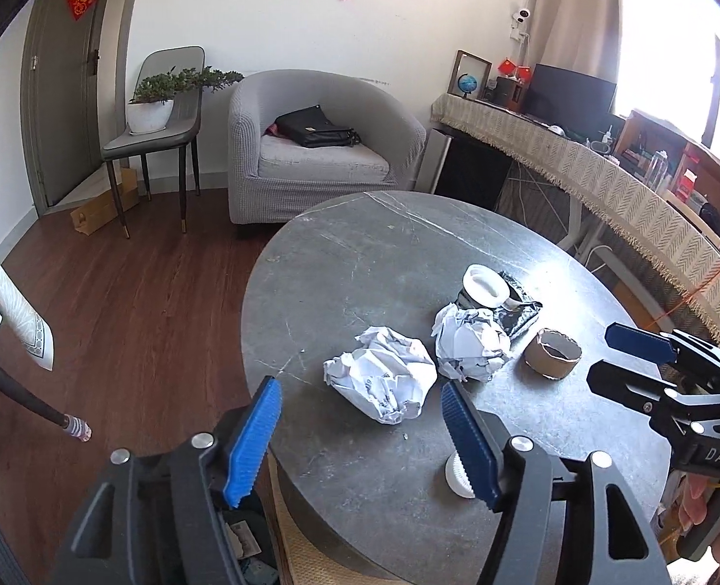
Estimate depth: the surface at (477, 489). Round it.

0.07 m

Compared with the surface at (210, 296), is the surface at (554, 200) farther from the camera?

yes

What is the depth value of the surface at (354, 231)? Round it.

0.30 m

